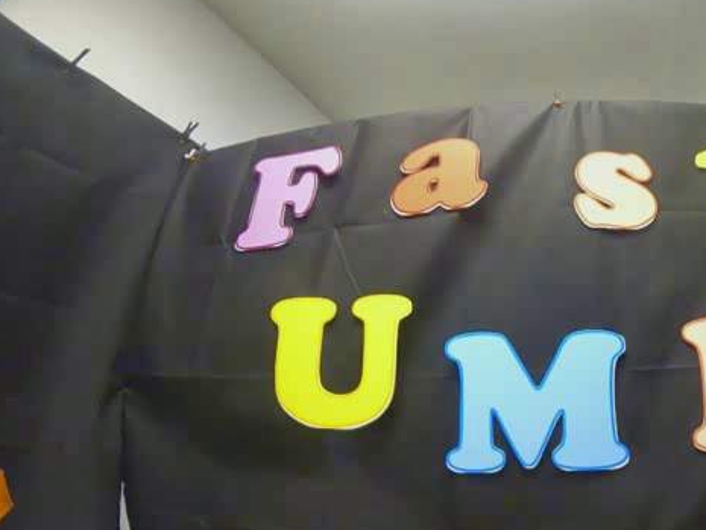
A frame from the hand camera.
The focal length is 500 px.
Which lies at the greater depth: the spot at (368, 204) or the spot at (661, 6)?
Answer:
The spot at (661, 6).
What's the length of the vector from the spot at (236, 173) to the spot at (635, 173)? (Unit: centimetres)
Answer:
110 centimeters.
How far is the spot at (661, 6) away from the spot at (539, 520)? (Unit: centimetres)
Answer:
220 centimeters.
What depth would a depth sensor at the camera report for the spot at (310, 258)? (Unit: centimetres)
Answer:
119 centimeters.
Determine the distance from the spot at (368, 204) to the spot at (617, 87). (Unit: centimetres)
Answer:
172 centimeters.
